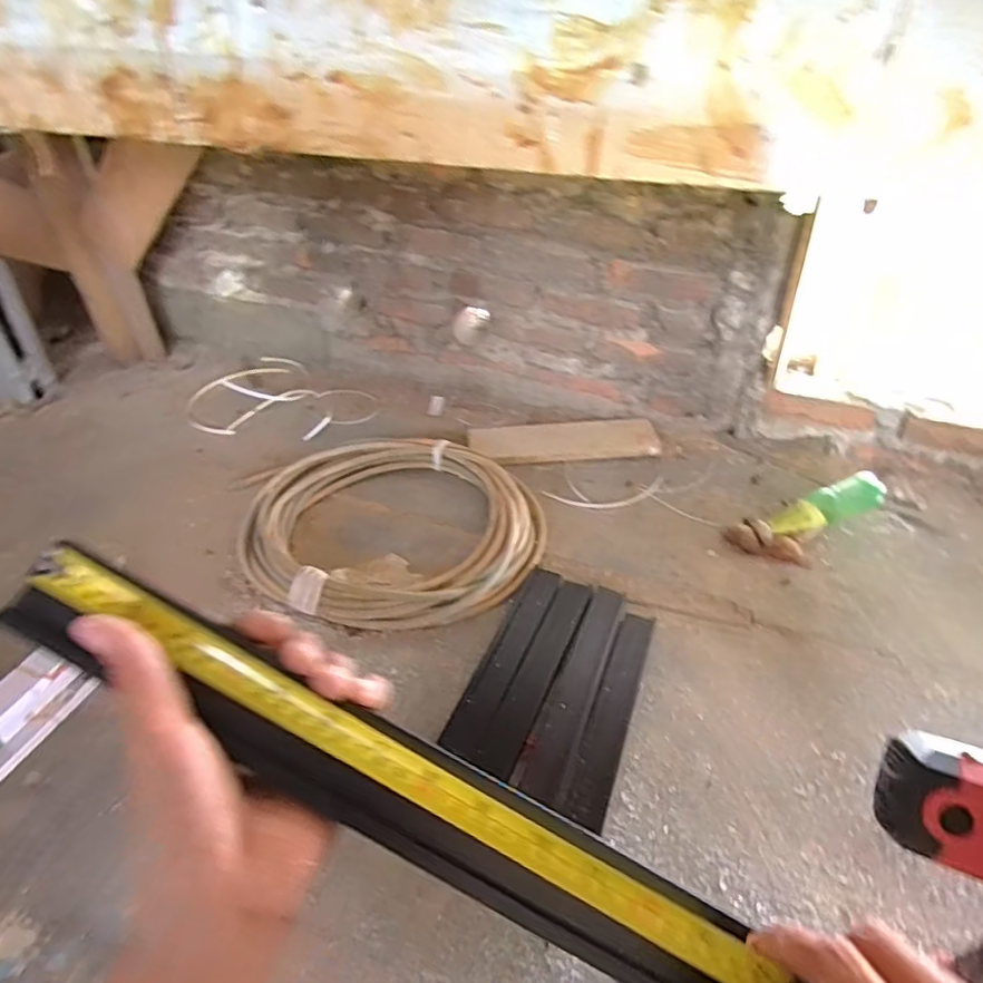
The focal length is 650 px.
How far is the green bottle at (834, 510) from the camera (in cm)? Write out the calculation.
Edges: (769, 530), (884, 484)
True size ≈ 19.9 cm
Apparent size = √((884 − 769)² + (530 − 484)²) = 124 px
Depth = focal length × true size / apparent size = 650 × 19.9 / 124 = 104.3 cm
